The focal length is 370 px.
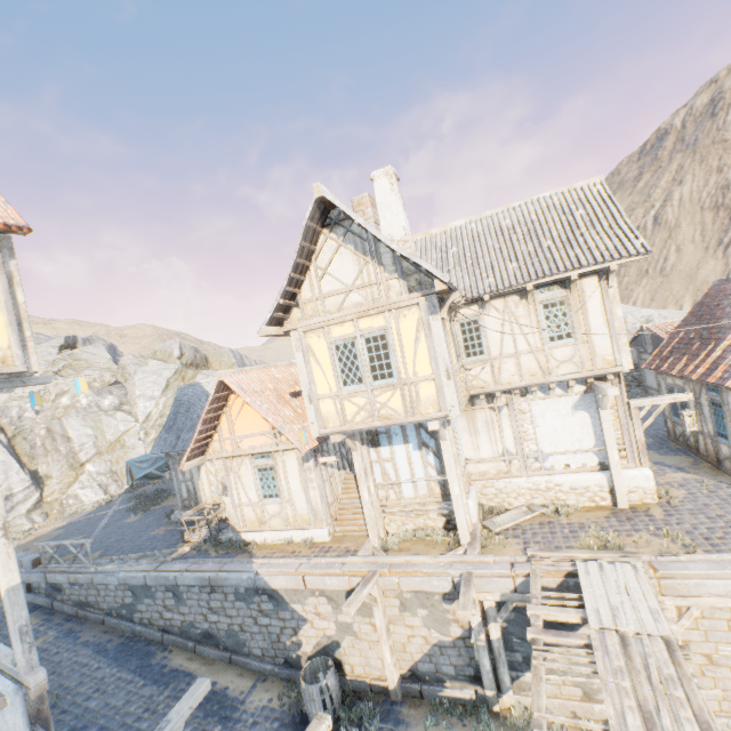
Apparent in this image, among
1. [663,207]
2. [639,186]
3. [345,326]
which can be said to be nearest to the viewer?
[345,326]

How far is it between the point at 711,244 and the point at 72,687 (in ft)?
226

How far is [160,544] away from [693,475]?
19788 millimetres

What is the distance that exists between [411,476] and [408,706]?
18.9 ft

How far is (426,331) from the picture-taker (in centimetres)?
893

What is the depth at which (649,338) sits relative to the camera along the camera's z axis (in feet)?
67.5

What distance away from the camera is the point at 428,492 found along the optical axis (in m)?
11.5

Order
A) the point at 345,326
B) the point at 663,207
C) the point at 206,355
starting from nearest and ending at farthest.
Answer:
the point at 345,326 < the point at 206,355 < the point at 663,207

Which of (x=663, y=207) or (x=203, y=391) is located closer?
(x=203, y=391)

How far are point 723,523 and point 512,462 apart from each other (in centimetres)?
509

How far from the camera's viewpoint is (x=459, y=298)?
9.48 meters

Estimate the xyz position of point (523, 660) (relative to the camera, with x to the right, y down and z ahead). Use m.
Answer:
(3.82, 7.13, 8.83)

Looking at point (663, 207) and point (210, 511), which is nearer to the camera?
point (210, 511)

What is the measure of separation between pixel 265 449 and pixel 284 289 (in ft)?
20.3

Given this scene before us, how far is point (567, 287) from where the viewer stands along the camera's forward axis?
34.8 feet

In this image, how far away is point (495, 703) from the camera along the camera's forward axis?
29.2 ft

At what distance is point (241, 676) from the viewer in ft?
37.0

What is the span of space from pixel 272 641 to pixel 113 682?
199 inches

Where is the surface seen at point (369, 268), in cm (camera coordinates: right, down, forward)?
(10, -245, 929)

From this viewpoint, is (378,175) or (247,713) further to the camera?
(378,175)

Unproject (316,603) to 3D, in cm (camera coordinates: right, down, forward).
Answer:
(-141, 692, 1062)

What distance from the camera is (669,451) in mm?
13961

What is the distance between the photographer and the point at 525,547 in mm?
9758
